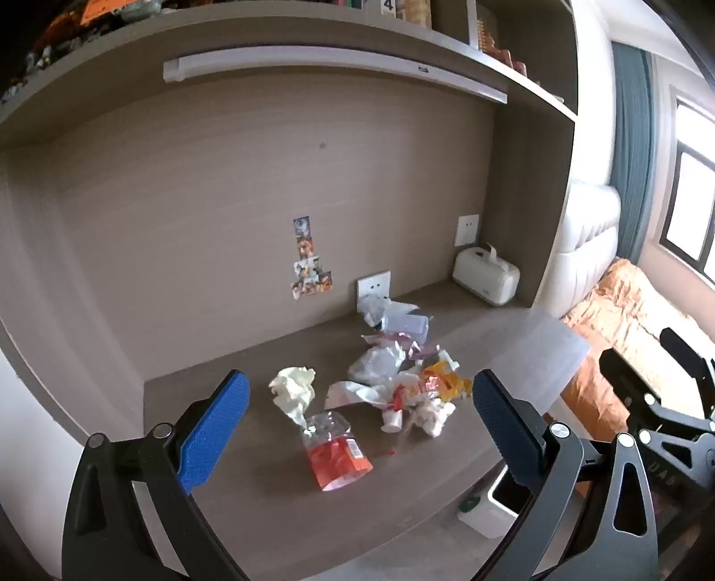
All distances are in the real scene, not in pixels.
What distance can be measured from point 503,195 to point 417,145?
0.941ft

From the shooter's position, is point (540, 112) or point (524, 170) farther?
point (524, 170)

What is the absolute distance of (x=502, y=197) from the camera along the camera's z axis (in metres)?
0.604

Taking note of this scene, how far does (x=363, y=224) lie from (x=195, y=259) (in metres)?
0.310

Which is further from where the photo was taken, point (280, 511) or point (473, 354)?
point (473, 354)

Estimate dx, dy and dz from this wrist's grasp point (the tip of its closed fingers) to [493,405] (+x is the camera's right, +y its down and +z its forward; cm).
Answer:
(4.9, 0.4, -4.4)

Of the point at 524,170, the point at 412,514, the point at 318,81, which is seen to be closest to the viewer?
the point at 412,514

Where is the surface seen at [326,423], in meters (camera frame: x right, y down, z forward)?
(-0.042, 0.170, 0.347)

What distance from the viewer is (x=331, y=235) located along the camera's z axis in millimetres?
492

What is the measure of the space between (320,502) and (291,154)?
0.500 metres

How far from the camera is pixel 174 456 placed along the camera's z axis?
58 mm

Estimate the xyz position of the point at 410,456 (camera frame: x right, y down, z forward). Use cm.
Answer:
(7.6, 22.5, 34.2)

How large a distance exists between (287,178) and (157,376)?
0.457 m

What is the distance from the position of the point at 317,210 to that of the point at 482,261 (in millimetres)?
423

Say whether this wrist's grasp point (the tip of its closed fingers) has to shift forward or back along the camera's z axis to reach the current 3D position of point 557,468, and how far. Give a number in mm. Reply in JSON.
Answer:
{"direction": "back", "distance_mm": 83}

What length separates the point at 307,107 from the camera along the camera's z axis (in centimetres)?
34.6

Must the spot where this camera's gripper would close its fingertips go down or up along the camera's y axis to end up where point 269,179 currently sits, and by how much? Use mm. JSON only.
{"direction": "up", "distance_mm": 219}

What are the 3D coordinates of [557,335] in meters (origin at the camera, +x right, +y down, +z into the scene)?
(0.481, 0.089, 0.534)

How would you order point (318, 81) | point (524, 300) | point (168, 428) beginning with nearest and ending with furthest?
point (168, 428) → point (318, 81) → point (524, 300)

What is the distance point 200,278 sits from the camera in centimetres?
40.3

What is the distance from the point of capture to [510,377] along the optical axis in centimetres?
44.8

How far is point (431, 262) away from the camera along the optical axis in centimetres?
66.2

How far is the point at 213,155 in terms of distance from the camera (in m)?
0.319

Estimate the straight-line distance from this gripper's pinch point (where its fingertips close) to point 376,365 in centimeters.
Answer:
31.5

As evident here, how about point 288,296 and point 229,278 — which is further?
point 288,296

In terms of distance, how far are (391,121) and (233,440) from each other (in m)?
0.600

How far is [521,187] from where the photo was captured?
54.2cm
